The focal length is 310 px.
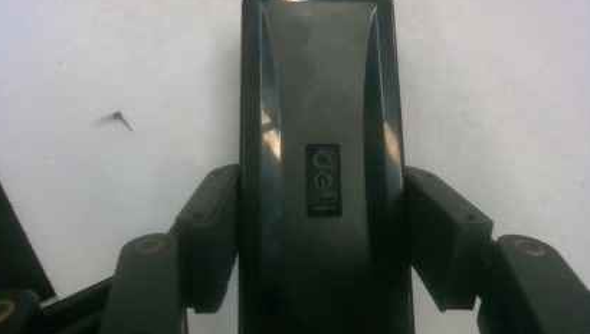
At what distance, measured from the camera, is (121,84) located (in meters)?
0.12

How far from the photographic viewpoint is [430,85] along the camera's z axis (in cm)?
13.4

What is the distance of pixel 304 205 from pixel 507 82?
0.386 feet

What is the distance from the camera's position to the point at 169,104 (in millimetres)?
117

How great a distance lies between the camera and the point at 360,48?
0.09 m

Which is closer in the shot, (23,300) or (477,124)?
(23,300)

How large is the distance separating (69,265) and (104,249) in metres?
0.01

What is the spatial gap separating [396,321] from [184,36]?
0.12 metres

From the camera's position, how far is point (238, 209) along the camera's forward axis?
0.08 meters

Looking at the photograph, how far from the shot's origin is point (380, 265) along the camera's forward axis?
0.08m

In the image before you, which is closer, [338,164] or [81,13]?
[338,164]

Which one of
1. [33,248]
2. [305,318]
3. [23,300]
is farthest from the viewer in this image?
[33,248]

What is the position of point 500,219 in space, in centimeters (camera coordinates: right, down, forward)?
(8.5, 2.2, 13.1)

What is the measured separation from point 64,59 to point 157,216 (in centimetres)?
6.8

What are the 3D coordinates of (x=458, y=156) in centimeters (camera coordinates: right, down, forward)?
(6.8, -0.5, 13.1)

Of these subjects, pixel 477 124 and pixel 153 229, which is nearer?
pixel 153 229

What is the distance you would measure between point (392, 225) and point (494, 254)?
2.3 cm

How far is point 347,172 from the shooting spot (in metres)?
0.08

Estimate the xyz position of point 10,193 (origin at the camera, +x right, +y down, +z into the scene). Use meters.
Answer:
(-0.099, 0.009, 0.106)

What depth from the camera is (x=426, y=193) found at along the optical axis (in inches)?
2.98

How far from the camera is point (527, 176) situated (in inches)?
5.29

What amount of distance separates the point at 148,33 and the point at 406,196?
0.11 m

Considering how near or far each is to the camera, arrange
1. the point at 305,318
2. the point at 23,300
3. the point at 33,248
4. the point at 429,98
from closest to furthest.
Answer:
the point at 23,300 < the point at 305,318 < the point at 33,248 < the point at 429,98
